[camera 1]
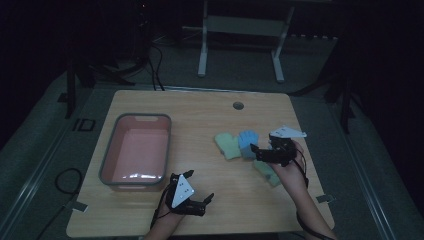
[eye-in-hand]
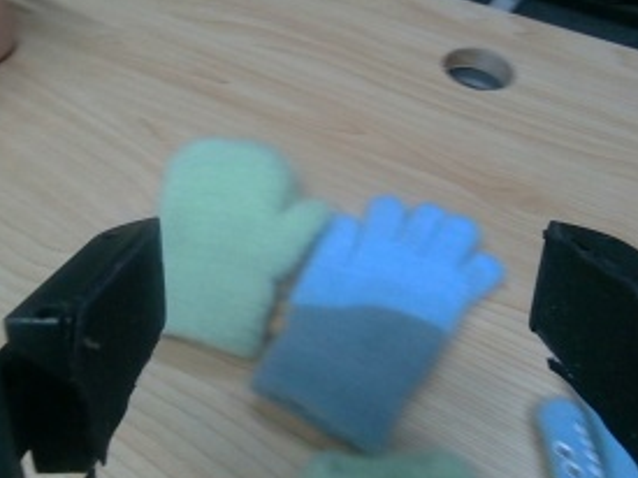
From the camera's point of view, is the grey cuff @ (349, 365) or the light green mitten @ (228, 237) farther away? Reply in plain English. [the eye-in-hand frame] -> Farther: the light green mitten
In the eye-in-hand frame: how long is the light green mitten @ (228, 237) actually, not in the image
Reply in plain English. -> I make the light green mitten @ (228, 237) about 102 millimeters.
